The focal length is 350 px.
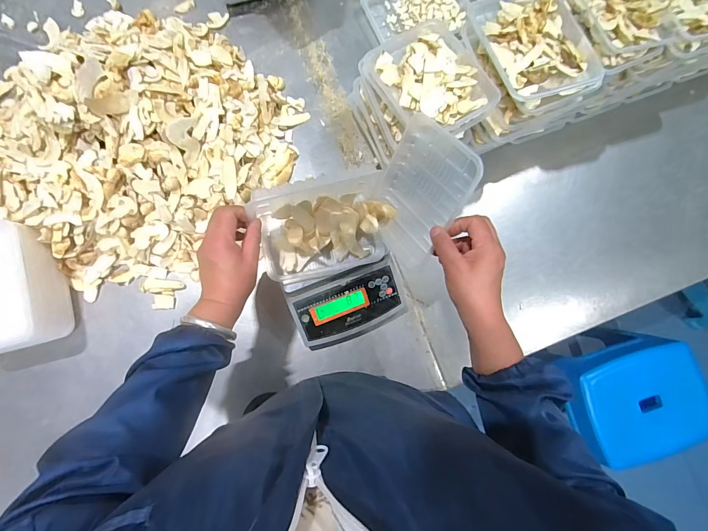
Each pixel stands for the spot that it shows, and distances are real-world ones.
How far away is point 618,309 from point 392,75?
60.1 cm

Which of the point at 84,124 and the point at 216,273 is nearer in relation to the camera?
the point at 216,273

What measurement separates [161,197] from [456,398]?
596 mm

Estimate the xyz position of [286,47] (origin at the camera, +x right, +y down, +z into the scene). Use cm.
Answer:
(-13.7, -44.2, 71.9)

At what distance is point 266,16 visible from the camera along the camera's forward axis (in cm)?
72.5

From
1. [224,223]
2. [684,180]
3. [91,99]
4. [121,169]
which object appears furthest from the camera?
[684,180]

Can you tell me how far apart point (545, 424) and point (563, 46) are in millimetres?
495

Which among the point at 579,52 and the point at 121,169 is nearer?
the point at 579,52

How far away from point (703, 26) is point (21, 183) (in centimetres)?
104.0

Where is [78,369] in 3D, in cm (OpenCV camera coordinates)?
(-45.9, 17.3, 59.0)

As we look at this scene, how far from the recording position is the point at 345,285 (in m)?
0.58

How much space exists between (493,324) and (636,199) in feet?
1.86

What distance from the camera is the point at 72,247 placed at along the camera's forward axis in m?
0.58

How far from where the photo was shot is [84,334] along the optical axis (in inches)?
23.75

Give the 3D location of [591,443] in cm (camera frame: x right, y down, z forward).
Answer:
(61.9, 46.4, 92.3)

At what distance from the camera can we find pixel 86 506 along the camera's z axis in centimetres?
25.3

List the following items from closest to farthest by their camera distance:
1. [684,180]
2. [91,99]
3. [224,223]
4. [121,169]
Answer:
[224,223] → [91,99] → [121,169] → [684,180]

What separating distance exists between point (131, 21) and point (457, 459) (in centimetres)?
91.8

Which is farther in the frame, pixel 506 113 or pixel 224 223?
pixel 506 113

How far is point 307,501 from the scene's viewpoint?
197 millimetres

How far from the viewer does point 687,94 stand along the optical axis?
754 millimetres

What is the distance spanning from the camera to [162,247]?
24.05 inches

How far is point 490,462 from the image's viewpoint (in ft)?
0.71
